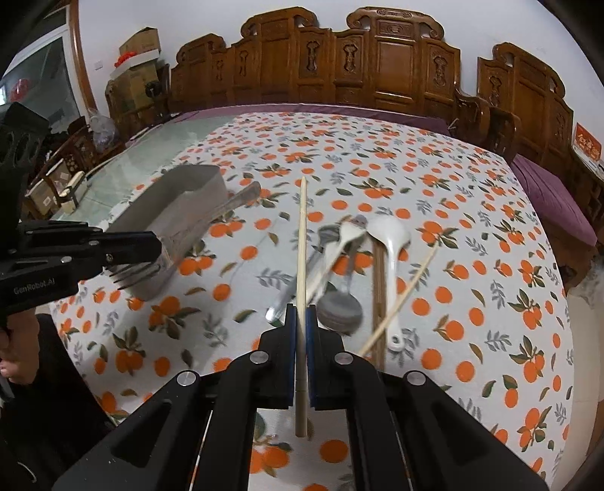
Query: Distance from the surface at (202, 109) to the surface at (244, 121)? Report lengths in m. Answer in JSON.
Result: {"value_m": 1.219}
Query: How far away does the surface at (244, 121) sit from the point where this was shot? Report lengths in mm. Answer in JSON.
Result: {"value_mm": 617}
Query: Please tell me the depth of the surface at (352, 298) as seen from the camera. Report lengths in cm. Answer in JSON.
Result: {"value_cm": 21.4}
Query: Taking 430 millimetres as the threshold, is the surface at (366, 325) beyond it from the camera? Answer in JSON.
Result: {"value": false}
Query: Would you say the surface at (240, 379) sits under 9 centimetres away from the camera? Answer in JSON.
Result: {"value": true}
